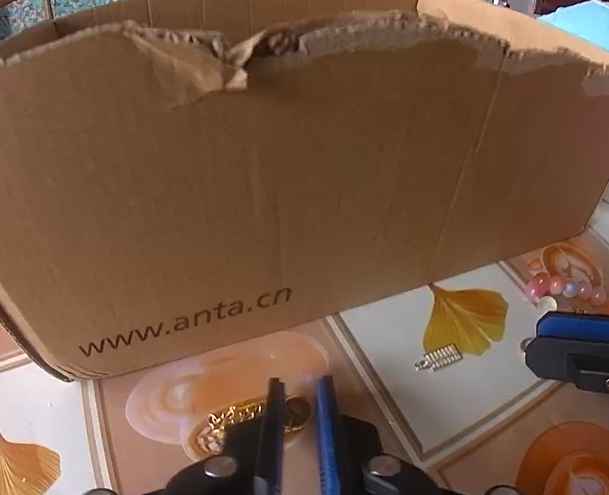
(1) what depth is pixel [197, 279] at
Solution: The camera is 0.116 metres from pixel [197, 279].
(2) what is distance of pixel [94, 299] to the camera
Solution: That's 0.104 metres.
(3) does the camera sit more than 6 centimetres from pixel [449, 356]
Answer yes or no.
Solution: Yes.
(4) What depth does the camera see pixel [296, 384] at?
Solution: The camera is 0.133 metres from pixel [296, 384].
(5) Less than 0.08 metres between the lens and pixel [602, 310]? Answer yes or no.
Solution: No.
